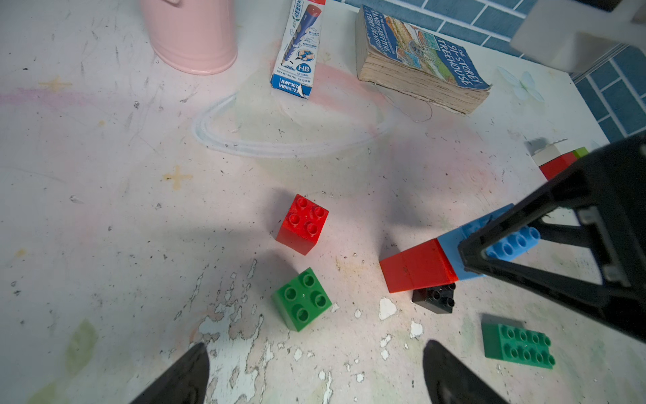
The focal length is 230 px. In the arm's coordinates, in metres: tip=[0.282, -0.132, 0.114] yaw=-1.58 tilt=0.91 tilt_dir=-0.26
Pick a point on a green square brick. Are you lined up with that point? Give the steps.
Green square brick: at (301, 300)
Spot straight below the gripper: (277, 331)
Gap right in the picture ≈ 0.010 m
Gap up in the picture ≈ 0.021 m
Picture right, in the arm's axes = (cos(yaw), sin(yaw)) = (cos(-1.58), sin(-1.58)) = (-0.009, -1.000)
Picture up, in the arm's axes = (-sin(yaw), cos(yaw)) = (1.000, -0.009)
Move = gap right × picture right + gap up × picture up = 0.010 × (-0.009, -1.000) + 0.021 × (1.000, -0.009) = (0.021, -0.010) m
New position = tip + move = (0.282, -0.132) + (0.021, -0.010) = (0.303, -0.142) m
Length of the move = √(0.021² + (-0.010)²) = 0.023 m
Lined up (within 0.02 m)? 0.023 ≥ 0.02, so no
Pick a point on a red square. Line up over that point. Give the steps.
Red square: at (303, 222)
Spot straight below the gripper: (277, 331)
Gap right in the picture ≈ 0.010 m
Gap up in the picture ≈ 0.078 m
Picture right, in the arm's axes = (cos(yaw), sin(yaw)) = (cos(-1.58), sin(-1.58)) = (-0.009, -1.000)
Picture up, in the arm's axes = (-sin(yaw), cos(yaw)) = (1.000, -0.009)
Move = gap right × picture right + gap up × picture up = 0.010 × (-0.009, -1.000) + 0.078 × (1.000, -0.009) = (0.078, -0.011) m
New position = tip + move = (0.282, -0.132) + (0.078, -0.011) = (0.360, -0.143) m
Length of the move = √(0.078² + (-0.011)²) = 0.079 m
Already lined up (within 0.02 m)? 0.079 ≥ 0.02, so no
